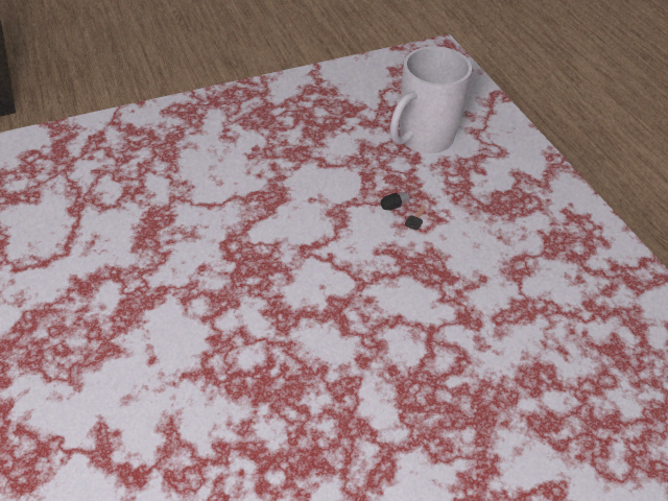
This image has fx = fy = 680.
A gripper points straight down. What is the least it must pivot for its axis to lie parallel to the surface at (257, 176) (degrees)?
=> 90
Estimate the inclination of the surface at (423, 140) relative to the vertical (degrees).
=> 5
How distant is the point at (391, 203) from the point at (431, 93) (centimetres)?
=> 14.4
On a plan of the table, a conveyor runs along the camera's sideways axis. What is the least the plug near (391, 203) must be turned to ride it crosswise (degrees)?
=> 64
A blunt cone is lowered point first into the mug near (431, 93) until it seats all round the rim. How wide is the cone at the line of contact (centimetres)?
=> 7.7
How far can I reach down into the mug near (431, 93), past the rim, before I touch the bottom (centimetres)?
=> 11.1
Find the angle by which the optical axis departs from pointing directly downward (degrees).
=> 41
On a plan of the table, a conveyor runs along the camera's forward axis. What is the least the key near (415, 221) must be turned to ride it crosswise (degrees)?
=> 61
